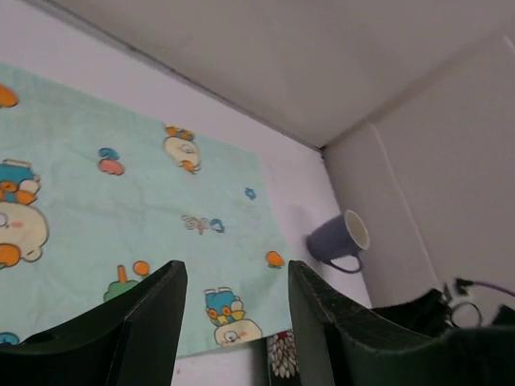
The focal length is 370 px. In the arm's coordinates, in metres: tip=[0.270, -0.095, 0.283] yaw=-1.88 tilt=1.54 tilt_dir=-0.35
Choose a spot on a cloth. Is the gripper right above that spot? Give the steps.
Cloth: pixel (73, 194)
Spot straight below the gripper: (12, 385)
Offset right in the picture ≈ -0.005 m (as if seen from straight overhead; perspective puts the point's pixel right of the landing spot)
Offset up in the picture ≈ 0.204 m
Picture right, in the arm's axes = (cos(yaw), sin(yaw)) = (cos(-1.88), sin(-1.88)) = (-0.304, -0.953)
Picture up, in the arm's axes = (-sin(yaw), cos(yaw)) = (0.953, -0.304)
Move = offset right * picture right + offset up * picture up = -0.005 * (-0.304, -0.953) + 0.204 * (0.953, -0.304) = (0.196, -0.057) m
Target = tip + move = (0.270, -0.095) + (0.196, -0.057) = (0.466, -0.152) m
Distance to move = sqrt(0.196^2 + (-0.057)^2) = 0.204 m
Lined up (within 0.02 m)? 0.204 >= 0.02, so no
